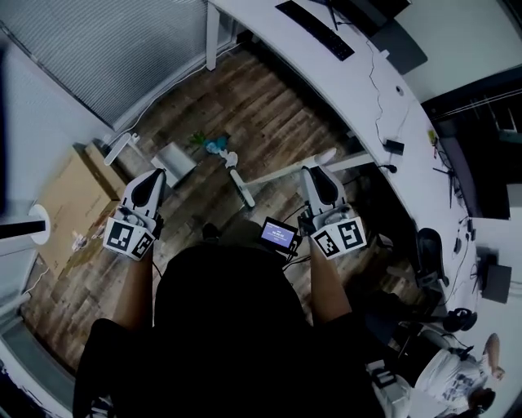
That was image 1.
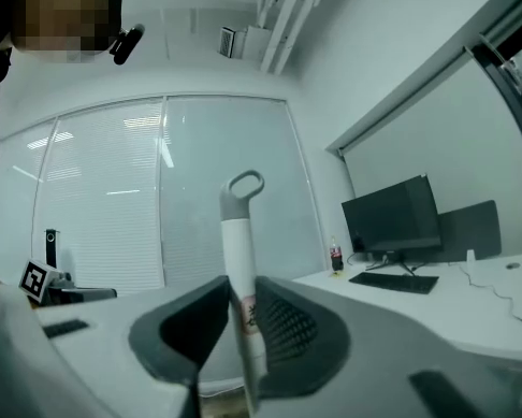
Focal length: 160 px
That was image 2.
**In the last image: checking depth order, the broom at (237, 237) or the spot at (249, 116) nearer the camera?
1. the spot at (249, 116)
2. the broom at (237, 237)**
2

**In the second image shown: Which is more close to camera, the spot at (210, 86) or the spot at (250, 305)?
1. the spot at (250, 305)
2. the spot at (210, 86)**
1

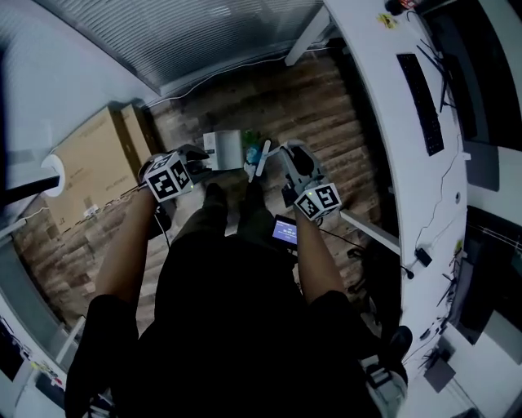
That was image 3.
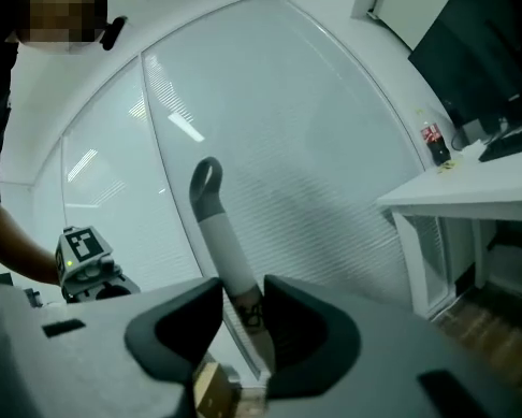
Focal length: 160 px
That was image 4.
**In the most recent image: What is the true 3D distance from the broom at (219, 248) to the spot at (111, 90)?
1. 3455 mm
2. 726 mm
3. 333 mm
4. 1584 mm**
4

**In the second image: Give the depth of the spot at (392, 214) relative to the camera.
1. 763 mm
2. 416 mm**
1

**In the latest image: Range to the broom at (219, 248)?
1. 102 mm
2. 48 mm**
1

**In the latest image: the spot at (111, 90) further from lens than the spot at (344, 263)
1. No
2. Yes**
2

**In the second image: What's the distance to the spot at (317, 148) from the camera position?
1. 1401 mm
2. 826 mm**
1

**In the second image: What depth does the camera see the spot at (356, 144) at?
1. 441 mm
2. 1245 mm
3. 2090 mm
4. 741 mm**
2

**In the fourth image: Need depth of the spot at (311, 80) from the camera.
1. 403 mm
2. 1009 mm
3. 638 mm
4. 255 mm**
3

